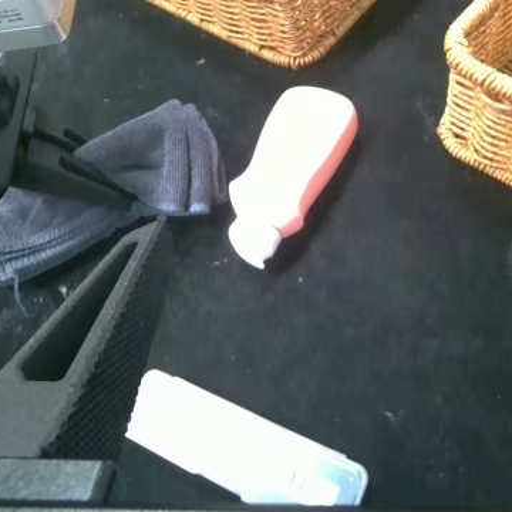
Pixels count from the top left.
### What would a ruler say the pink squeeze tube is, lengthwise?
11 cm.

### Before I pick it up, is the pink squeeze tube wider than 7 cm?
No.

### Give the depth of the pink squeeze tube relative to the camera.
27 cm.

